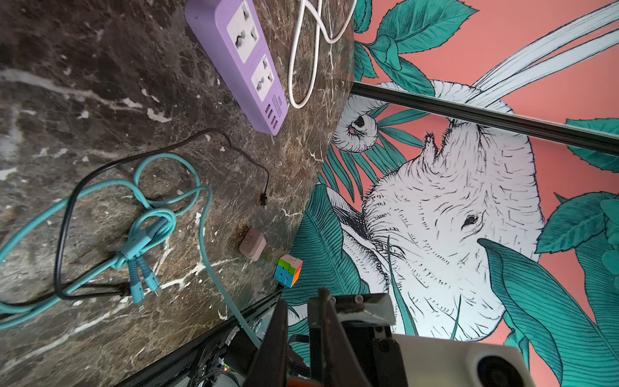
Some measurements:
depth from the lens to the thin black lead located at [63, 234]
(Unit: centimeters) Somewhere near 13.1 centimeters.
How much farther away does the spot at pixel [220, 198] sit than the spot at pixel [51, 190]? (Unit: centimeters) The spot at pixel [220, 198] sits 15.3 centimeters further back.
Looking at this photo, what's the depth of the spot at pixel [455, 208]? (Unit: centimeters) About 68.1 centimeters from the camera.
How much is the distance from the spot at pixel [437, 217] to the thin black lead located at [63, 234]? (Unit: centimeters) roughly 79.6 centimeters
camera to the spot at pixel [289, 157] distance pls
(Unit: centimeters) Somewhere near 45.5 centimeters.
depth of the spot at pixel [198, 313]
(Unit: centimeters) The camera is 32.1 centimeters from the spot at pixel [198, 313].
